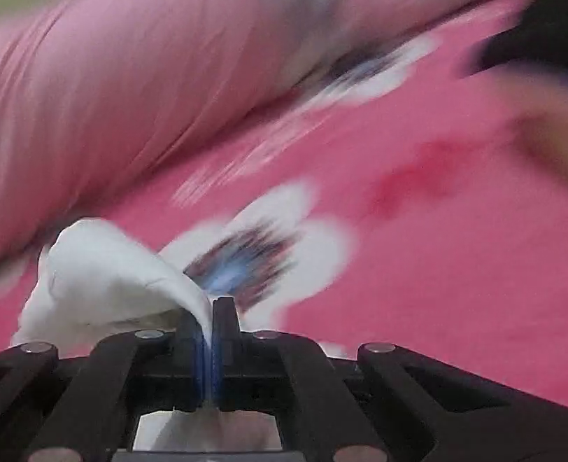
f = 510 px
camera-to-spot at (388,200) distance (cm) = 47.1
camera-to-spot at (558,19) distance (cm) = 31.7
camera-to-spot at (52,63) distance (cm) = 57.2
